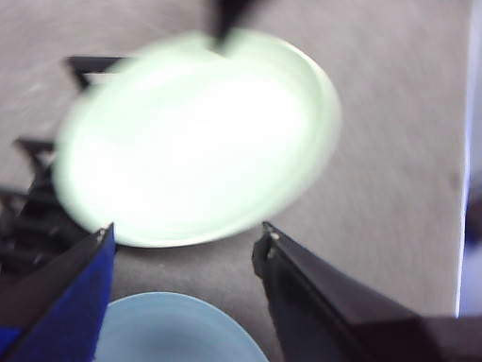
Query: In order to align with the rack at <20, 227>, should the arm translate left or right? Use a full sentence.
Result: With the gripper as reference, the rack at <20, 227> sits to the left.
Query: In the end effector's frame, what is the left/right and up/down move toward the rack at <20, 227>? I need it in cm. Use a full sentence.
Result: The in-plane displacement from the gripper axis to the rack at <20, 227> amounts to 13.4 centimeters to the left and 10.7 centimeters down.
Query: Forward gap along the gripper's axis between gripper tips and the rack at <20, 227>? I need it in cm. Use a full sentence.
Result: Counting only the direction the gripper points, the rack at <20, 227> is ahead of the jaw tips by 18.7 centimeters.
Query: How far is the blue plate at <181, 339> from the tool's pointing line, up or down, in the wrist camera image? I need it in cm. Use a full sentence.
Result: In the eye-in-hand camera, the up/down gap between the gripper's aim and the blue plate at <181, 339> is 17.1 centimeters down.
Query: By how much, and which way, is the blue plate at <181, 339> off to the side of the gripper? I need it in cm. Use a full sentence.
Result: The side offset from the fingertips to the blue plate at <181, 339> works out to 0.4 centimeters to the left.
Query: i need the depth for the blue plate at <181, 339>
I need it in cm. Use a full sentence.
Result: The camera sees the blue plate at <181, 339> at a depth of 31.8 centimeters.
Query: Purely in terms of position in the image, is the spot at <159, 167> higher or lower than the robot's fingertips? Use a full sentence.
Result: The spot at <159, 167> is higher in the image.
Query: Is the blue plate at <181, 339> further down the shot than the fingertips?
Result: Yes.
